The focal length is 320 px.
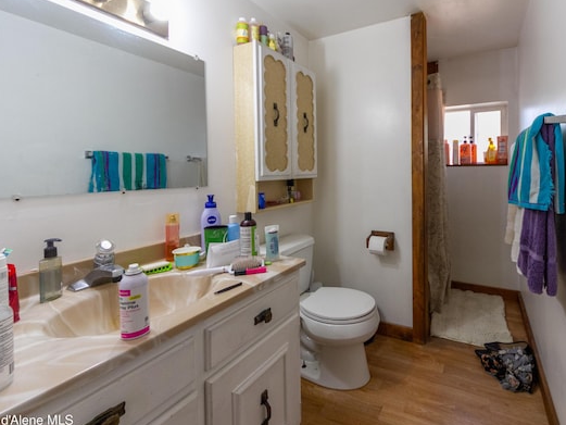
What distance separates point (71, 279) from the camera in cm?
115

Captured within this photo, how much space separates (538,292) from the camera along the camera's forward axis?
1.19 m

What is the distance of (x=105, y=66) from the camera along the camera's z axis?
124cm

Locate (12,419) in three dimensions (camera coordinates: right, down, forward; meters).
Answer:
(-0.43, 0.33, 0.55)

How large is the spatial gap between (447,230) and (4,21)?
278 cm

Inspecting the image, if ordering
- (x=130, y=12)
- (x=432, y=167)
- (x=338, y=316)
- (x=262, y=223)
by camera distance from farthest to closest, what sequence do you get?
(x=432, y=167) → (x=262, y=223) → (x=338, y=316) → (x=130, y=12)

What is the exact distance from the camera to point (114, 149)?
1.27 metres

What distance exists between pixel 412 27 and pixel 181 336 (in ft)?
7.35

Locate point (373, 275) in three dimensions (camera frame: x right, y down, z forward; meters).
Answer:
(0.67, 0.47, 2.34)

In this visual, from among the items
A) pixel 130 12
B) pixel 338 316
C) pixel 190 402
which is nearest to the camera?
pixel 190 402

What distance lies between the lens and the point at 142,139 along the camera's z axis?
1.36m

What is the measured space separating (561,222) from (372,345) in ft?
4.62

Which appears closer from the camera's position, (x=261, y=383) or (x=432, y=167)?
(x=261, y=383)

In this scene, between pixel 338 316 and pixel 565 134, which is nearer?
pixel 565 134

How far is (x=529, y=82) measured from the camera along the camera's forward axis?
199cm

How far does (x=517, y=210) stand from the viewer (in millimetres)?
1387

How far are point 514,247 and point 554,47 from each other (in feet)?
2.92

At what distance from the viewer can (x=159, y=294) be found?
1.20m

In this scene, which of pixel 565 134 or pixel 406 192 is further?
pixel 406 192

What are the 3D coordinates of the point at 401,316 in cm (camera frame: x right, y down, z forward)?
(85, 75, 225)

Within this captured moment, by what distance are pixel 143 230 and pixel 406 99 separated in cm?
180

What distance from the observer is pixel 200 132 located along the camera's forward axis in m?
1.61

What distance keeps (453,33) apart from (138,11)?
2.23 m
